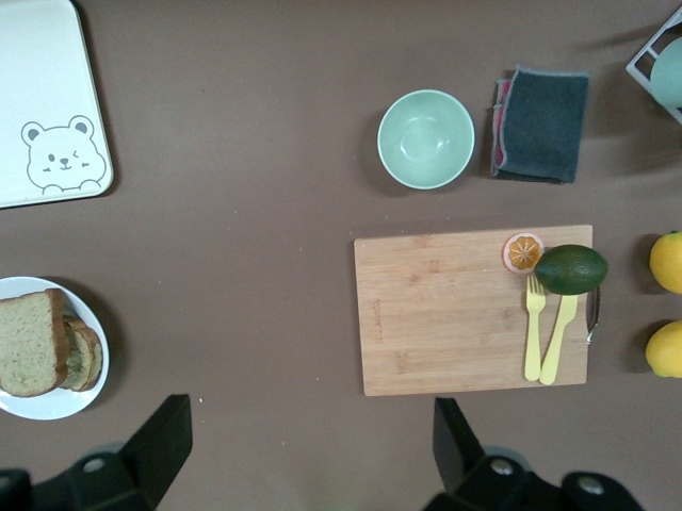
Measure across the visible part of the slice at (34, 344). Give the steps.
Real size ≈ 14.3 cm
Edges: (34, 293), (34, 395)
Size in the image = 395 - 293 = 102 px
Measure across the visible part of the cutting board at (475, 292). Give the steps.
Real size ≈ 23.6 cm
Edges: (472, 232), (482, 388)
Size in the image = √((482 - 472)² + (388 - 232)²) = 156 px
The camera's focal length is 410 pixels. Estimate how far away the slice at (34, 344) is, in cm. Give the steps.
Distance from the camera = focal length × real size / size in the image = 410 × 14.3 / 102 = 57.5 cm
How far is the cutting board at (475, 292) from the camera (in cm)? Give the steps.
Distance from the camera = focal length × real size / size in the image = 410 × 23.6 / 156 = 62.0 cm
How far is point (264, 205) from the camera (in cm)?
58.7
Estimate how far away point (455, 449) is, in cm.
11.8
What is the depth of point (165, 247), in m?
0.604
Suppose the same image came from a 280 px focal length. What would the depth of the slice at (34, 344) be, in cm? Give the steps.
Distance from the camera = focal length × real size / size in the image = 280 × 14.3 / 102 = 39.3 cm
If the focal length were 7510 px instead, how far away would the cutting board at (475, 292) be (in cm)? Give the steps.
Distance from the camera = focal length × real size / size in the image = 7510 × 23.6 / 156 = 1136.1 cm
